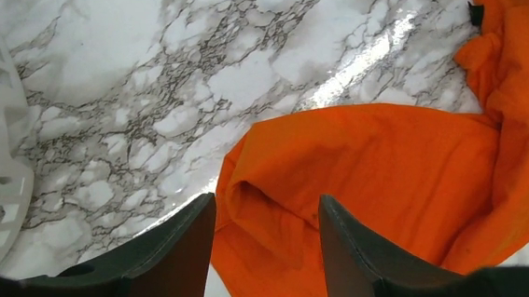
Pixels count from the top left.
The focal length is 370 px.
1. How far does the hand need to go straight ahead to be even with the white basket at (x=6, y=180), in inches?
3.2 inches
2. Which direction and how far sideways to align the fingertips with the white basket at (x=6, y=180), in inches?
Left by 8.0 inches
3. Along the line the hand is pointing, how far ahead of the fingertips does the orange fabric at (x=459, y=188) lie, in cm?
9.8 centimetres
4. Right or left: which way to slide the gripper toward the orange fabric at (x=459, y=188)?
Right
